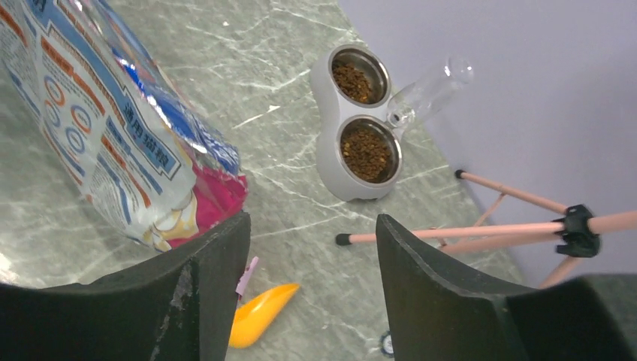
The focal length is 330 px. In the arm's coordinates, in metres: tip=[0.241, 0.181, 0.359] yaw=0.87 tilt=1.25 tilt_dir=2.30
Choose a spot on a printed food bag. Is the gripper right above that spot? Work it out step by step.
Printed food bag: pixel (151, 165)
Spot straight below the gripper: (220, 272)
Gap right in the picture ≈ -0.081 m
Gap up in the picture ≈ 0.056 m
Picture right, in the arm's axes = (cos(yaw), sin(yaw)) = (cos(0.87), sin(0.87)) = (0.645, 0.764)
Picture up, in the arm's axes = (-sin(yaw), cos(yaw)) = (-0.764, 0.645)
Move = gap right × picture right + gap up × picture up = -0.081 × (0.645, 0.764) + 0.056 × (-0.764, 0.645) = (-0.095, -0.026) m
New position = tip + move = (0.241, 0.181) + (-0.095, -0.026) = (0.146, 0.155) m
Distance to move = √((-0.095)² + (-0.026)²) = 0.098 m
Lined up (within 0.02 m)? 0.098 ≥ 0.02, so no
